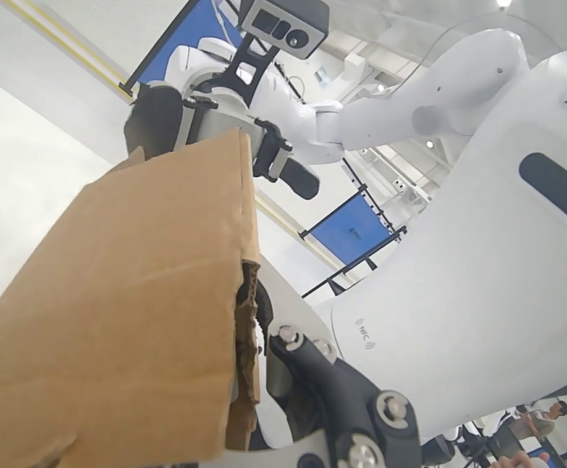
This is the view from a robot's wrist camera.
If I'm looking through this camera, how far away is pixel 418,437? In centimetres, please. Round it.
7

If I'm looking through this camera, how far away is pixel 367,396? In centimetres, please. Round it.
7

If I'm looking through this camera, how far away is pixel 523,386? In centimetres, please. Round it.
27

If I'm looking through this camera, how far away is pixel 117,78? In centimetres, please. Round it.
255

If I'm looking through this camera, how far away is pixel 394,263? In centimetres, please. Round it.
38

